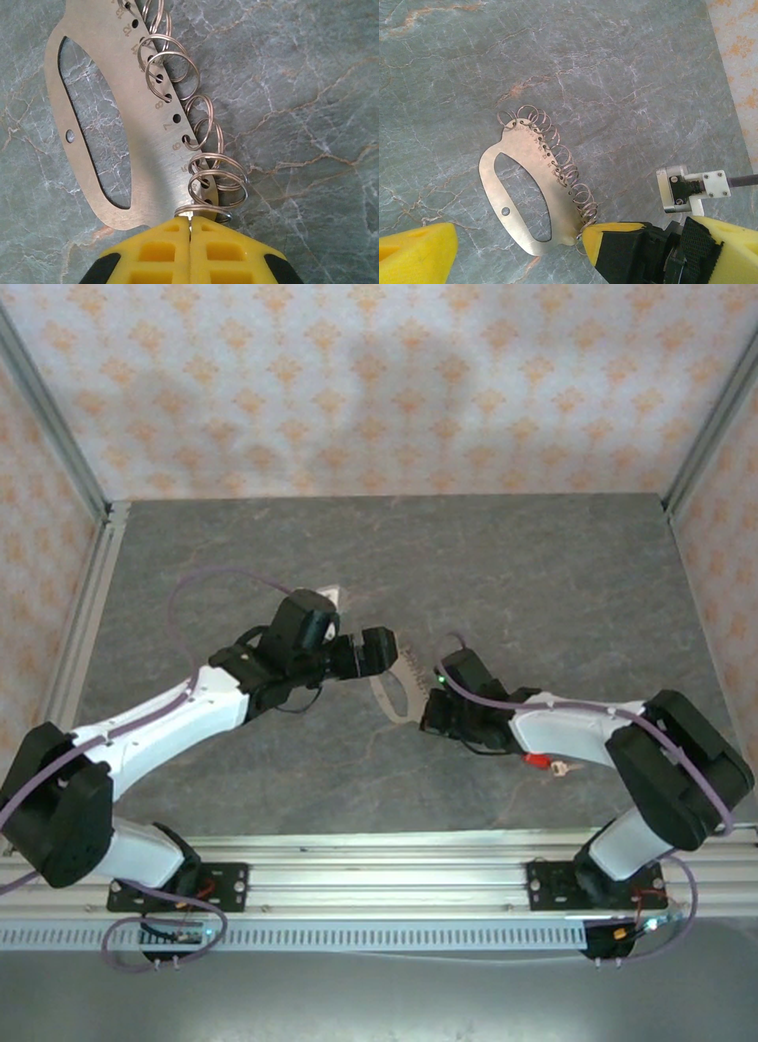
In this image, is the white bracket seen at 687,189 less than 100mm from the tips of the fingers? Answer yes or no.
No
